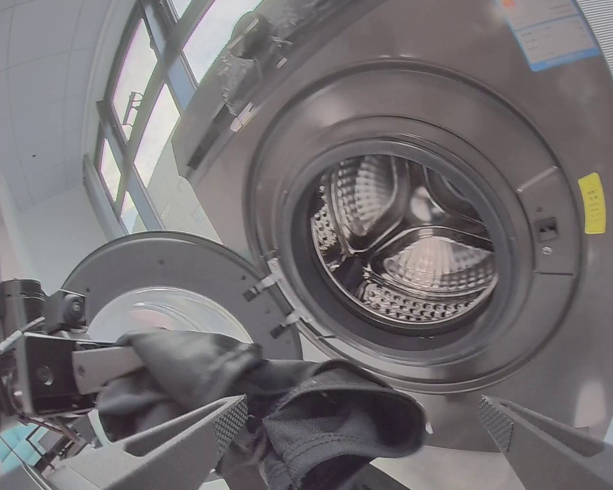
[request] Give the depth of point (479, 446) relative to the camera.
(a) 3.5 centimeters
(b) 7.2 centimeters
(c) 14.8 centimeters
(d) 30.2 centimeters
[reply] (d)
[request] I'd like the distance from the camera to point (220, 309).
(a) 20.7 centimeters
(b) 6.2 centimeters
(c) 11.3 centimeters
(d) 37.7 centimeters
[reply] (d)
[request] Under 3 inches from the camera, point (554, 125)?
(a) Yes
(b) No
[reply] (b)
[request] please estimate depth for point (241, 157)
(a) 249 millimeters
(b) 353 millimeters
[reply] (b)
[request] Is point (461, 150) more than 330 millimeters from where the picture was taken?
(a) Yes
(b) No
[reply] (b)
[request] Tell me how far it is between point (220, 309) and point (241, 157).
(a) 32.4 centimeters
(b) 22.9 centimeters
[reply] (b)
